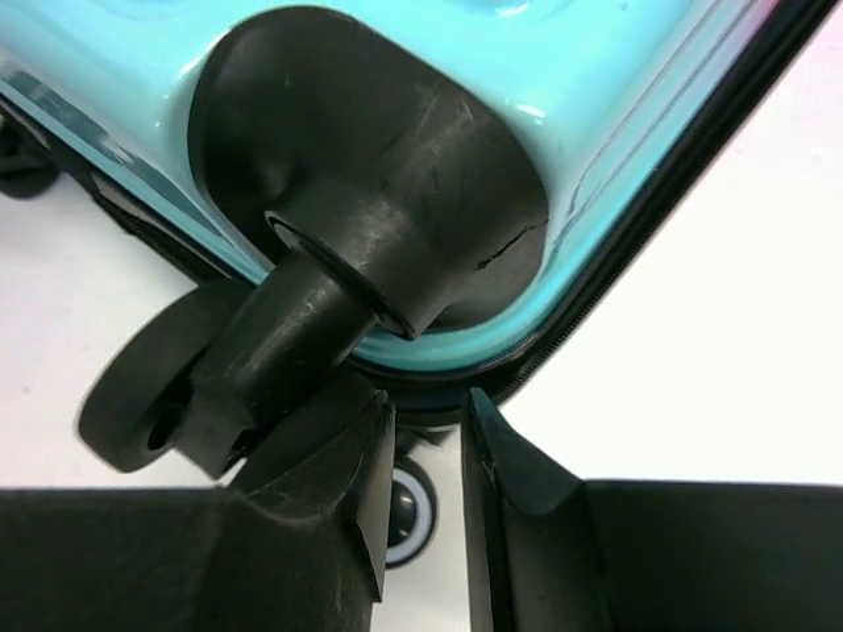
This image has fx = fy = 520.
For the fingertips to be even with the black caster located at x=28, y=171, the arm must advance 25.4 cm.
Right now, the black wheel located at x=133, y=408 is 7.1 cm from the gripper tips.
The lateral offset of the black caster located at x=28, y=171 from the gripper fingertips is 28.2 cm left.
